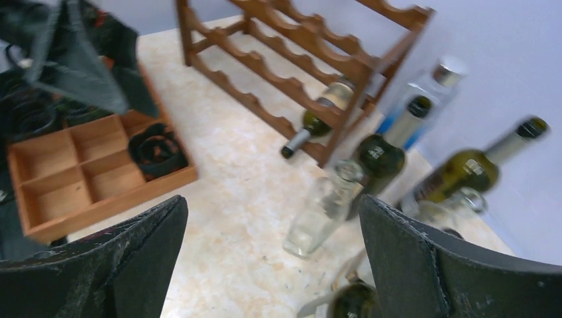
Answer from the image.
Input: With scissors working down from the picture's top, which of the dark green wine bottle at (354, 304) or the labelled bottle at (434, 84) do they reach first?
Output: The labelled bottle.
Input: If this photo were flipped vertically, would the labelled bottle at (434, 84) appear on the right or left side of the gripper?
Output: Right.
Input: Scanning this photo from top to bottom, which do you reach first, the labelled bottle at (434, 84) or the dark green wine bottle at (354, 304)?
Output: The labelled bottle.
